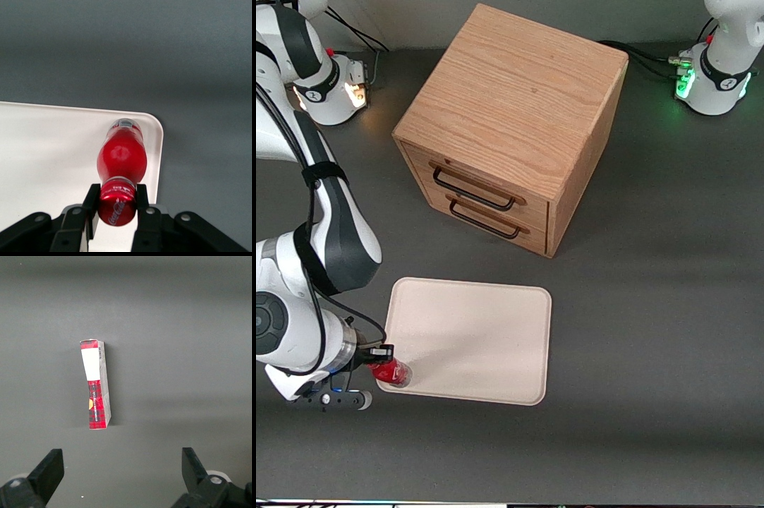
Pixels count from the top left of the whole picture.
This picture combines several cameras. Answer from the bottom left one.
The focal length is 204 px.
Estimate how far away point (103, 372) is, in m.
0.477
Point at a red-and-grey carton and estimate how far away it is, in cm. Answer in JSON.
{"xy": [96, 383], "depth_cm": 46.5}
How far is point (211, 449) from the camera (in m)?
0.574
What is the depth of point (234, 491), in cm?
9.8
